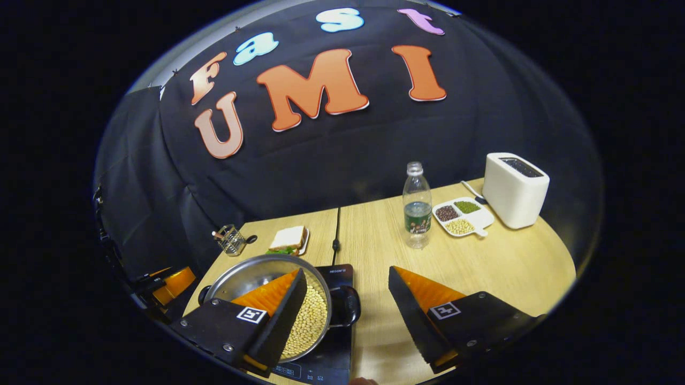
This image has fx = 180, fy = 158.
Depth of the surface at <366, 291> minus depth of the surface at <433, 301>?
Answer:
21.3cm
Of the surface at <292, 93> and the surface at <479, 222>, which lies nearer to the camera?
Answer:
The surface at <479, 222>
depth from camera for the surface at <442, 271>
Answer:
27.5cm
